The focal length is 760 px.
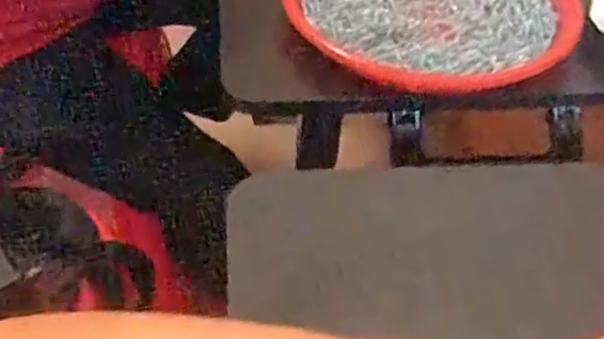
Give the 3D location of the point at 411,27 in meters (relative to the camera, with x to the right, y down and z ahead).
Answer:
(0.091, -0.119, 0.624)

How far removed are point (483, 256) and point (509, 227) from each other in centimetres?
3.2

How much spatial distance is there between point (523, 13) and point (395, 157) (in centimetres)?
16.5

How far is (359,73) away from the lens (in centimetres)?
57.3

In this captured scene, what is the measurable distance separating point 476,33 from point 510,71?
2.14 inches

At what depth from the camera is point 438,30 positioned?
0.62 metres

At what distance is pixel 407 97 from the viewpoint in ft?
1.92

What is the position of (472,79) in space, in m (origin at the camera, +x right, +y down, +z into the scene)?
(0.128, -0.069, 0.573)

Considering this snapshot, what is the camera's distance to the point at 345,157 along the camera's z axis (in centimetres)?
62.4

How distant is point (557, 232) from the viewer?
0.62 meters

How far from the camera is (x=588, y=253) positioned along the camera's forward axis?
24.49 inches

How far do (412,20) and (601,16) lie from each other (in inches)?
5.98

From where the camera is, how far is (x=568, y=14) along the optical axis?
0.63m

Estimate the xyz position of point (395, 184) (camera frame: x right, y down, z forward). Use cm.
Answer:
(7.7, 1.1, 63.7)

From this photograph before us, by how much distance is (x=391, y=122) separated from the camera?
60.3cm

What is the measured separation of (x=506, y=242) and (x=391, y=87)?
0.549 ft

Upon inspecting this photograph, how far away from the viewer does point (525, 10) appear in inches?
25.21

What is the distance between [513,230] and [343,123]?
166mm
